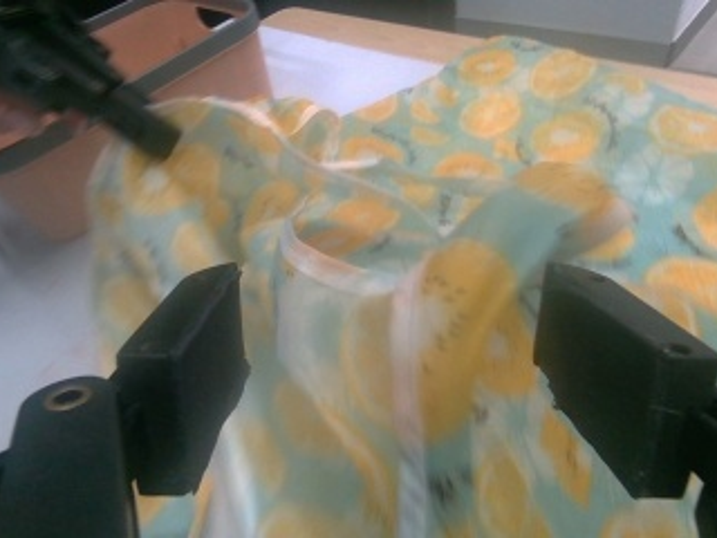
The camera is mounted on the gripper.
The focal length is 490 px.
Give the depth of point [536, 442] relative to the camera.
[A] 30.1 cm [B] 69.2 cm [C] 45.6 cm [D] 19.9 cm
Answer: [D] 19.9 cm
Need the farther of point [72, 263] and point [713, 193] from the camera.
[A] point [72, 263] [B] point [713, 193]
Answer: [A] point [72, 263]
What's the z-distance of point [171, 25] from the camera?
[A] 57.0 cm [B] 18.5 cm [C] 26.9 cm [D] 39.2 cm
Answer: [A] 57.0 cm
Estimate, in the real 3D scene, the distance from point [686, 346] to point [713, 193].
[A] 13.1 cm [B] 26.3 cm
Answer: [B] 26.3 cm
